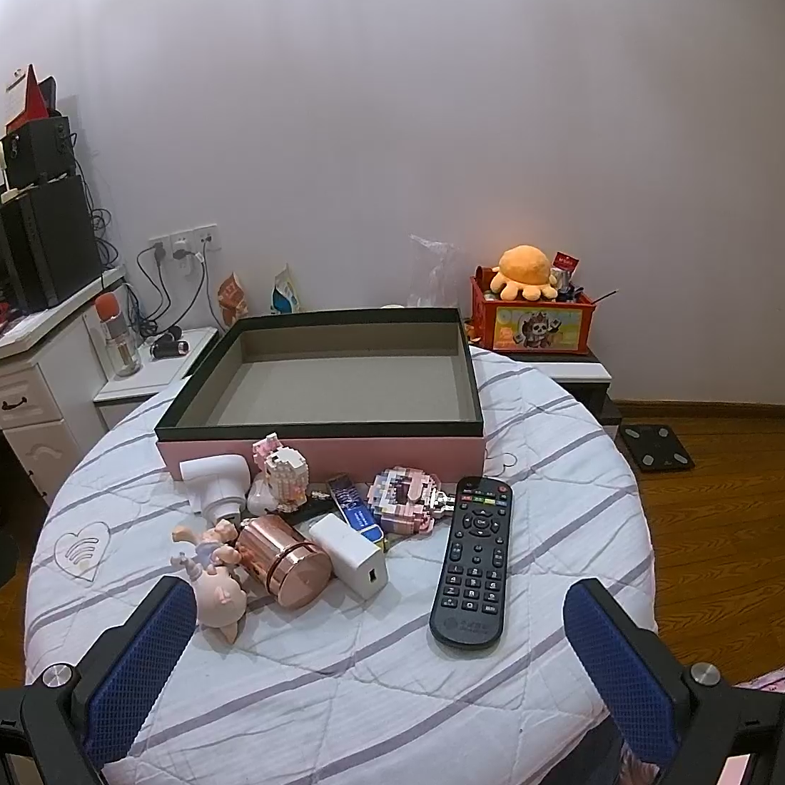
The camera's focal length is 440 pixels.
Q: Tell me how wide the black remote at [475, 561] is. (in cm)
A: 4.3 centimeters
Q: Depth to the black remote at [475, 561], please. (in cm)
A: 28.2 centimeters
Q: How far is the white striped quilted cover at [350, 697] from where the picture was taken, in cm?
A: 22.7 centimeters
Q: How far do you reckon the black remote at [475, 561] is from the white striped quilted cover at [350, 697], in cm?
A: 11.9 centimeters
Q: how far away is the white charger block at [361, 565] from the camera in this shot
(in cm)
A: 26.5 centimeters
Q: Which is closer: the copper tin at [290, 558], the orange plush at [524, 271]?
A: the copper tin
